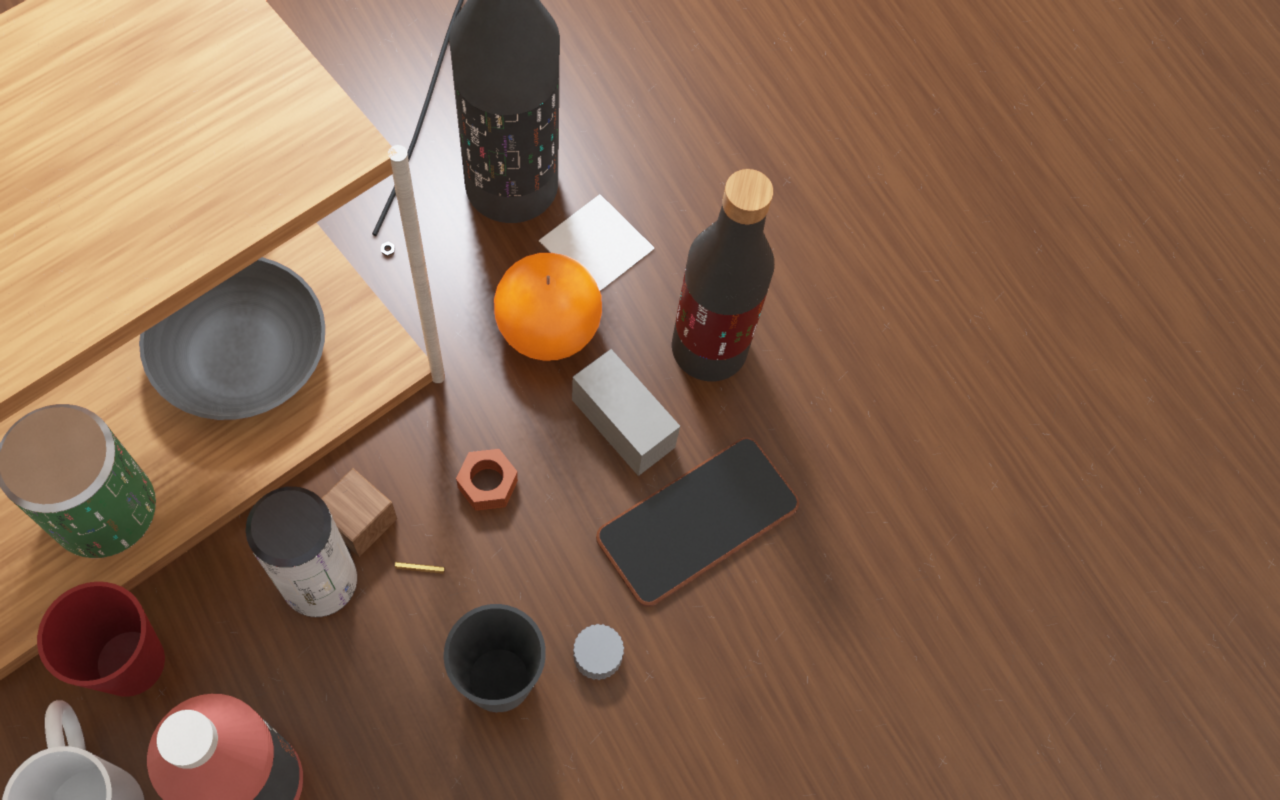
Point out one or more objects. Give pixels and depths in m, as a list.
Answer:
- mug (69,767): 0.906 m
- bottle (221,754): 0.787 m

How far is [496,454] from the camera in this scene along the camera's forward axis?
3.327ft

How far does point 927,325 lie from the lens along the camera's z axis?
1.100 m

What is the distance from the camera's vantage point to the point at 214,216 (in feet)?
2.463

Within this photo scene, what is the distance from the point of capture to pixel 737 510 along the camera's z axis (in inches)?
40.21

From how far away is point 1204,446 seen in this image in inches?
42.26

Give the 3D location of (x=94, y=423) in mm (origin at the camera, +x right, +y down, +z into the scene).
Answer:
(-350, 15, 893)

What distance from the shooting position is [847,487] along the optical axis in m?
1.042

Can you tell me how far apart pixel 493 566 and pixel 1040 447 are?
1.396 feet

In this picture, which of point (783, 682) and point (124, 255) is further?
point (783, 682)

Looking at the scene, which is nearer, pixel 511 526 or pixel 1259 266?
pixel 511 526

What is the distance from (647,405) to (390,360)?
0.649 ft

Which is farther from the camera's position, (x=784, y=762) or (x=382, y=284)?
(x=382, y=284)

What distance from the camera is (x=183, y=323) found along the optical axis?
1.032 metres

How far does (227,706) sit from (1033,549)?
1.905 ft

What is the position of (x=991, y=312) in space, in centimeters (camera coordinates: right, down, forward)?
(28.0, -7.0, 110.8)

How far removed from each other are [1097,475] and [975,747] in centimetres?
23.4

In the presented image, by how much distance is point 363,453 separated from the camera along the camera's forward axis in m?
1.030
